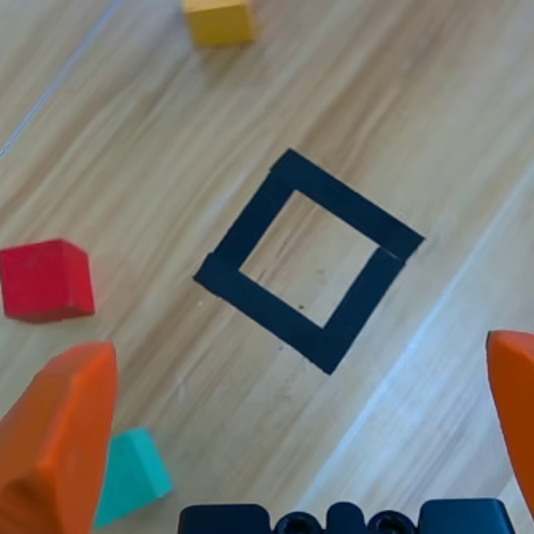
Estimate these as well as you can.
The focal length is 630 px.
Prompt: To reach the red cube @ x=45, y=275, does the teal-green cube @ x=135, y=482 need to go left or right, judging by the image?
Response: Left.

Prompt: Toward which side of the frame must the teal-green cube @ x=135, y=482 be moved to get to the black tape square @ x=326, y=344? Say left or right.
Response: Right.

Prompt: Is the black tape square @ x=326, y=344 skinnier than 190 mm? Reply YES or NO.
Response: YES.

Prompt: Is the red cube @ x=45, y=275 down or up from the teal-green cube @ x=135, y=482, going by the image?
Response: Up.

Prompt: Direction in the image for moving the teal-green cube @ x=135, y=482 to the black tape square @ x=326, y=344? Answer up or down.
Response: Up.

